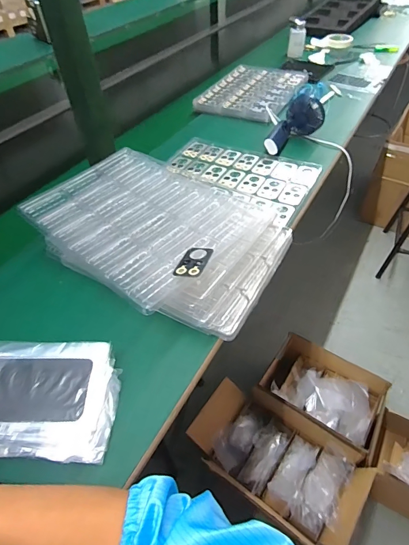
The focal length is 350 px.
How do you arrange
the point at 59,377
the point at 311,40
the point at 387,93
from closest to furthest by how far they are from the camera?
1. the point at 59,377
2. the point at 311,40
3. the point at 387,93

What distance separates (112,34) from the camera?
1.71m

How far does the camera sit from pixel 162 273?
45.8cm

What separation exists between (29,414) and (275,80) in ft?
3.41

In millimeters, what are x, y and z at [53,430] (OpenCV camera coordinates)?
(-159, 166, 369)

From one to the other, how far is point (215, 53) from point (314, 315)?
6.685 ft

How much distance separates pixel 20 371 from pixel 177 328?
0.650ft

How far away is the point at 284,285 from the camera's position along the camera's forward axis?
1538mm

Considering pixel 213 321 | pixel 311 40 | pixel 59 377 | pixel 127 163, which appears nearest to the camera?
pixel 59 377

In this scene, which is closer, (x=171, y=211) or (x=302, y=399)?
(x=171, y=211)

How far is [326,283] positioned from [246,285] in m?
1.10

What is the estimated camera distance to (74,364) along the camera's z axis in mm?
416

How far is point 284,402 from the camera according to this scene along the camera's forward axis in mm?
919

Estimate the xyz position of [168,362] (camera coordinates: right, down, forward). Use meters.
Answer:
(-0.047, 0.116, 0.452)

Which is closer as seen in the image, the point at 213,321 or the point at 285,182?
the point at 213,321

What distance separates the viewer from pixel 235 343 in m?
1.53

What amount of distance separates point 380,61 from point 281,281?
2.811 feet

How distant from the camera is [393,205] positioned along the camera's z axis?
1576 mm

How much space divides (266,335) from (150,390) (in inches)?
46.35

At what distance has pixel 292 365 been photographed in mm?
1076

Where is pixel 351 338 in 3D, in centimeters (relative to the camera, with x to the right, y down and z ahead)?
(52.0, 23.4, 123.8)

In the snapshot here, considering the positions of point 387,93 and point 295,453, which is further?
point 387,93

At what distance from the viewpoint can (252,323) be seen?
1542mm
